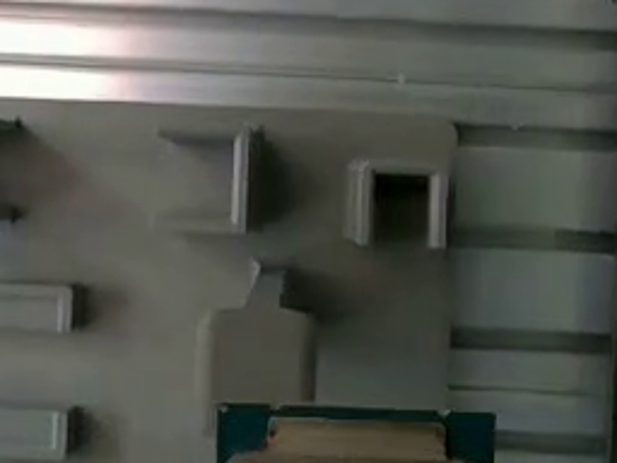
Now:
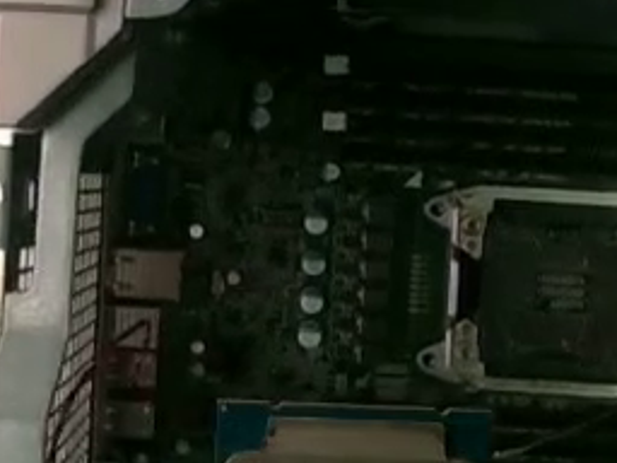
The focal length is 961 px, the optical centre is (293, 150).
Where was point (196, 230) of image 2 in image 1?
out of view
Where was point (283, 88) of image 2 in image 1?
out of view
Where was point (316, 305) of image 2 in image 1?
out of view
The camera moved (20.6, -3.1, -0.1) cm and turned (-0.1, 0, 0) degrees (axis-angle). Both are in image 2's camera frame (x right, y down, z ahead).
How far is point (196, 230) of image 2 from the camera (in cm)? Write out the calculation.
Same point in image 1: out of view, so can't triangulate
Estimated depth ≈ 35.0 cm
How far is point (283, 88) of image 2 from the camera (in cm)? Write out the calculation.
Same point in image 1: out of view, so can't triangulate
Estimated depth ≈ 35.0 cm
